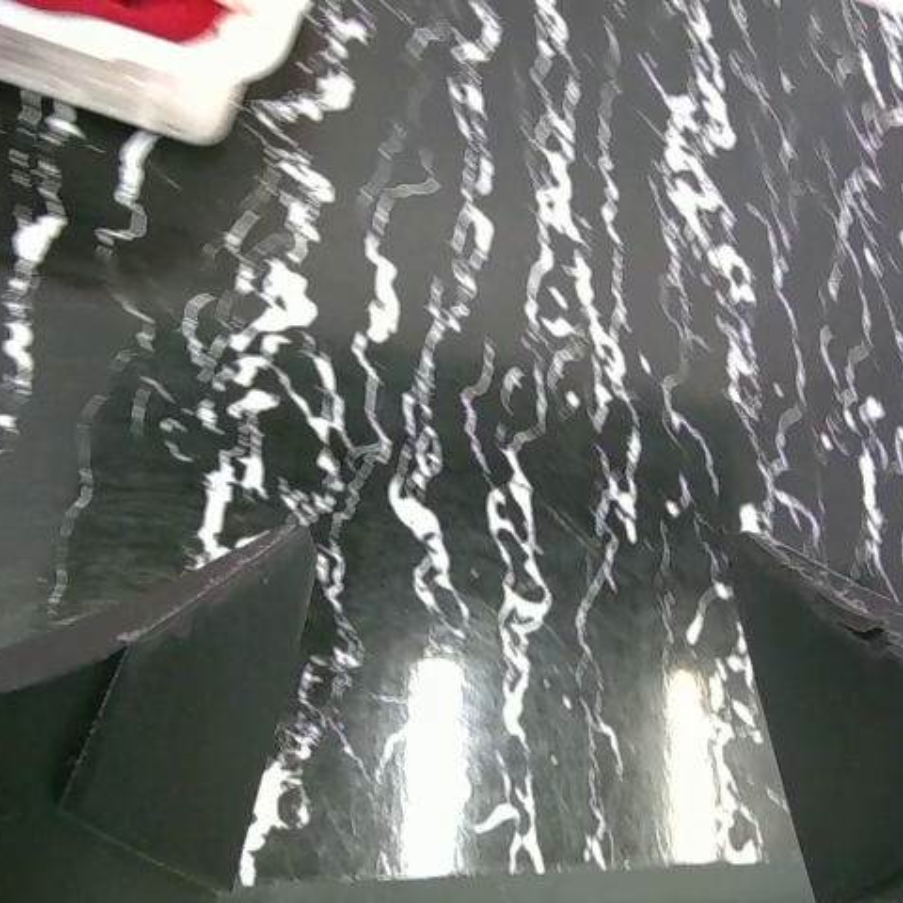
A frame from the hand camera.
finger-to-white basket seen at (108, 76) gap - 35 centimetres
